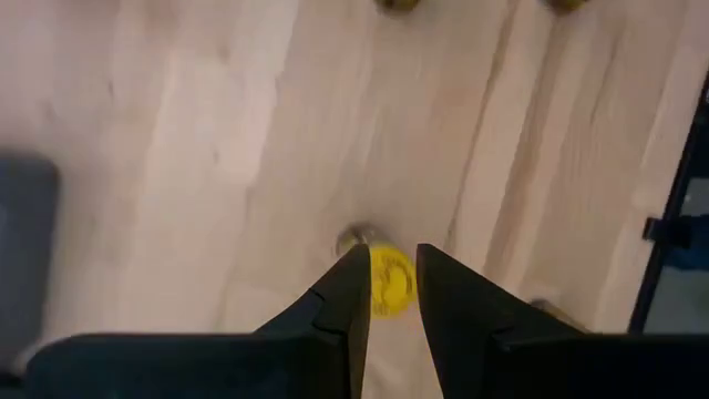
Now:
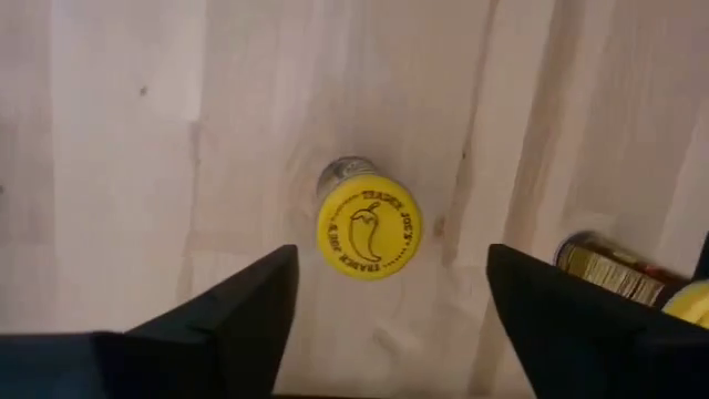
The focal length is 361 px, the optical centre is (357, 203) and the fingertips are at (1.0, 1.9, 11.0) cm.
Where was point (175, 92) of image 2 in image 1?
[240, 160]
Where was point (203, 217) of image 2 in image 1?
[243, 262]
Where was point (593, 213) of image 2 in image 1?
[545, 285]
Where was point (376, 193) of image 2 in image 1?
[390, 260]
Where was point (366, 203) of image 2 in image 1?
[383, 266]
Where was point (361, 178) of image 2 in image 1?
[381, 248]
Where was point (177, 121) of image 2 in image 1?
[238, 182]
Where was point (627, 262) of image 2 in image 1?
[566, 324]
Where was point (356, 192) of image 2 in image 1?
[378, 257]
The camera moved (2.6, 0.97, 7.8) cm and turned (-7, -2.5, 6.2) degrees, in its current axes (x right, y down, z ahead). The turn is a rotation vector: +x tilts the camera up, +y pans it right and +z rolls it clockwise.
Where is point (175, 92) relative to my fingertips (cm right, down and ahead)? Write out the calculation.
In image 1: (240, 160)
Lens distortion: small
Without the rotation = (240, 160) rotated by (7, 2.5, -6.2) degrees = (249, 128)
Shift in x = 249 - 175 = 74 px
Pixels from centre = 249 - 357 = -108 px
Depth = (focal length * move right - pixels from centre * move ahead) / shift = (361 * 2.6 - (-108) * 7.8) / 74 = (938.6 - (-842.4)) / 74 = 1781 / 74 = 24.1 cm
Right of the camera ~ -12.3 cm
Down from the camera ~ -7.5 cm
From the fingertips = (right, down, depth) - fingertips = (-12.3, -7.5, 24.1) - (1.0, 1.9, 11.0) = (-13.3, -9.4, 13.1) cm
Between the fingers? no
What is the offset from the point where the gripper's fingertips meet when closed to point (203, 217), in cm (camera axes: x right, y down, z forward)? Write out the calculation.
In image 1: (243, 262)
Lens distortion: small
Without the rotation = (243, 262) rotated by (7, 2.5, -6.2) degrees = (266, 228)
Shift in x = 266 - 203 = 63 px
Pixels from centre = 266 - 357 = -91 px
Depth = (focal length * move right - pixels from centre * move ahead) / shift = (361 * 2.6 - (-91) * 7.8) / 63 = (938.6 - (-709.8)) / 63 = 1648.4 / 63 = 26.2 cm
Right of the camera = (x - centre x) * depth / focal length = (203 - 357) * 26.2 / 361 = -11.2 cm
Down from the camera = (y - centre y) * depth / focal length = (217 - 203) * 26.2 / 361 = 1.0 cm
From the fingertips = (right, down, depth) - fingertips = (-11.2, 1.0, 26.2) - (1.0, 1.9, 11.0) = (-12.2, -0.9, 15.2) cm
Between the fingers? no
